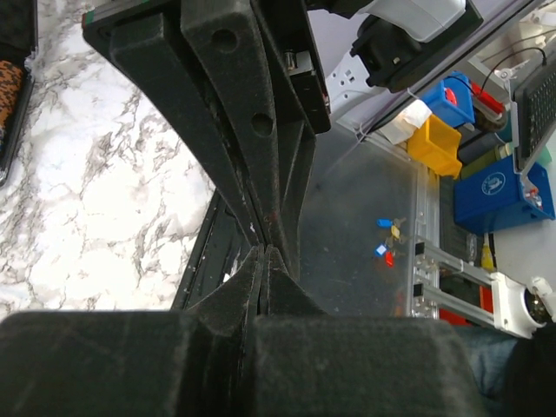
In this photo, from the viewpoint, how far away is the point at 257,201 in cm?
14.6

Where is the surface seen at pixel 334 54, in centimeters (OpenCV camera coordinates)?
(12.0, -34.8, 74.4)

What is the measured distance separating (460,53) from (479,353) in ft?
2.571

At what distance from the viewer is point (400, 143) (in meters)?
0.983

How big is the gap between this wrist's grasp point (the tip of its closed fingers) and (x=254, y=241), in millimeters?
10

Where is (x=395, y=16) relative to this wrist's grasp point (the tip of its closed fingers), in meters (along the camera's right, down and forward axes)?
(0.115, -0.204, 0.168)

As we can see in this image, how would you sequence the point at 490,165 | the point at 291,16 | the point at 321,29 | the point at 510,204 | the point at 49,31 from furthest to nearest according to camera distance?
the point at 490,165 > the point at 510,204 > the point at 321,29 > the point at 49,31 > the point at 291,16

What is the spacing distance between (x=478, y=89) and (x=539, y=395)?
1028mm

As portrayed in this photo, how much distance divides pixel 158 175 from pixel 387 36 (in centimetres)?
43.4

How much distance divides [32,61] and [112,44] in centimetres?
58.4

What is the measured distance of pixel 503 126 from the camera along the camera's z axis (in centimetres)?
162.9

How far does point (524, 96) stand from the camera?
562 mm

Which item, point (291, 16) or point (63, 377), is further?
point (291, 16)

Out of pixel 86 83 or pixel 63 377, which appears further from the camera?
pixel 86 83

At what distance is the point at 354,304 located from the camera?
0.727 meters

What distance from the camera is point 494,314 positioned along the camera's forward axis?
34.86 inches

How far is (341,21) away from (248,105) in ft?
2.194

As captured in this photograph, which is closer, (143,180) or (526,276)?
(143,180)

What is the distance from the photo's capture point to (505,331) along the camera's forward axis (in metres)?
0.869

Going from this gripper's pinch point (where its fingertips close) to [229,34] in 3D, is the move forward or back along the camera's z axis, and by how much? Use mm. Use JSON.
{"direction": "back", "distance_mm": 44}

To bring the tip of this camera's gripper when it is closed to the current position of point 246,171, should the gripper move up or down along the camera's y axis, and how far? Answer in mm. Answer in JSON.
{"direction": "up", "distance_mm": 36}

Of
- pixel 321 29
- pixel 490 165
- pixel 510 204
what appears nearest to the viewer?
pixel 321 29

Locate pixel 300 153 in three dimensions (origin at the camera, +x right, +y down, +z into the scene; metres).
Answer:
(0.011, -0.032, 0.181)

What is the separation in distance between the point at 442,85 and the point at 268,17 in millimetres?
1017

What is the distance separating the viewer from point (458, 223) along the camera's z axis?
2361 mm

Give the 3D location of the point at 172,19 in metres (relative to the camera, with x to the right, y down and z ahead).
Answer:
(-0.035, -0.062, 0.109)

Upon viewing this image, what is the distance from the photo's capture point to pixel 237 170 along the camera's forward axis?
0.143 meters
